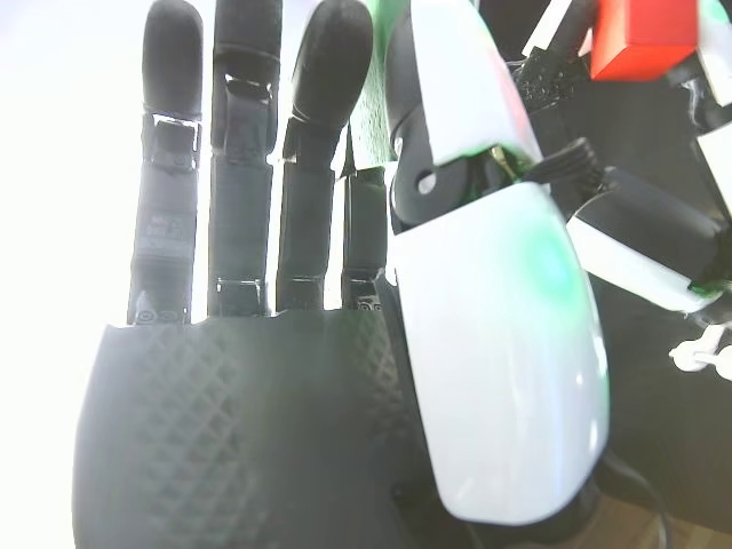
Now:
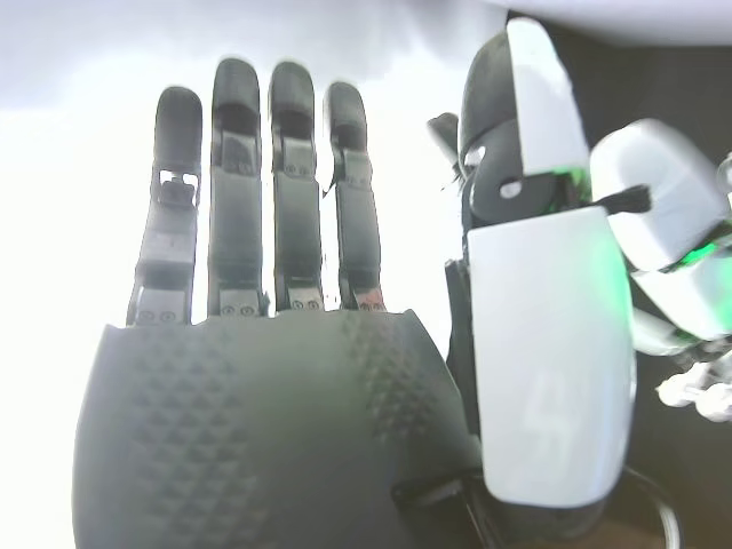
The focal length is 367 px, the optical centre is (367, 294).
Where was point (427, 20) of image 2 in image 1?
out of view
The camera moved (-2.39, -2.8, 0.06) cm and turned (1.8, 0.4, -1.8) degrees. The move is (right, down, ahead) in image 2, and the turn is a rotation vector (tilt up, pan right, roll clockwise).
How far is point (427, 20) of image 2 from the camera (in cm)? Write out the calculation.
In image 1: out of view, so can't triangulate
Depth by eye ≈ 40.4 cm
